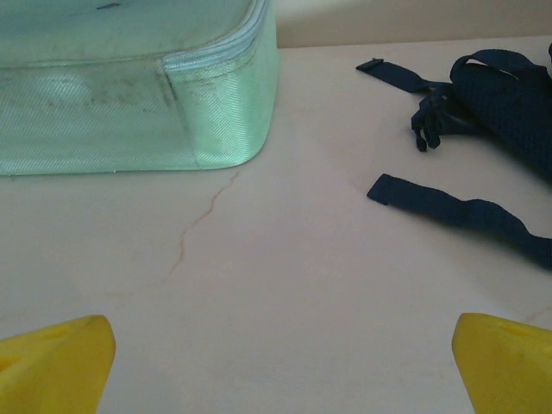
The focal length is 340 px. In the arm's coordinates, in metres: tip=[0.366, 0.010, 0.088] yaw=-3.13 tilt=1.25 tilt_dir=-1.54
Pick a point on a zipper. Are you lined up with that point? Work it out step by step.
Zipper: at (235, 43)
Spot straight below the gripper: (295, 406)
Offset right in the picture ~ -0.027 m
Offset up in the picture ~ 0.171 m
Picture right, in the arm's axes = (cos(yaw), sin(yaw)) = (cos(-3.13), sin(-3.13)) = (-1.000, -0.012)
Picture up, in the arm's axes = (-sin(yaw), cos(yaw)) = (0.012, -1.000)
Move = offset right * picture right + offset up * picture up = -0.027 * (-1.000, -0.012) + 0.171 * (0.012, -1.000) = (0.029, -0.171) m
New position = tip + move = (0.366, 0.010) + (0.029, -0.171) = (0.395, -0.161) m
Length of the move = sqrt(0.029**2 + (-0.171)**2) = 0.173 m
Lined up (within 0.02 m)? 0.173 >= 0.02, so no
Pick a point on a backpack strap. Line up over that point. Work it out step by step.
Backpack strap: at (474, 215)
Spot straight below the gripper: (295, 406)
Offset right in the picture ~ 0.107 m
Offset up in the picture ~ 0.092 m
Picture right, in the arm's axes = (cos(yaw), sin(yaw)) = (cos(-3.13), sin(-3.13)) = (-1.000, -0.012)
Picture up, in the arm's axes = (-sin(yaw), cos(yaw)) = (0.012, -1.000)
Move = offset right * picture right + offset up * picture up = 0.107 * (-1.000, -0.012) + 0.092 * (0.012, -1.000) = (-0.106, -0.093) m
New position = tip + move = (0.366, 0.010) + (-0.106, -0.093) = (0.260, -0.083) m
Length of the move = sqrt((-0.106)**2 + (-0.093)**2) = 0.141 m
Lined up before the move (within 0.02 m)? 0.141 >= 0.02, so no
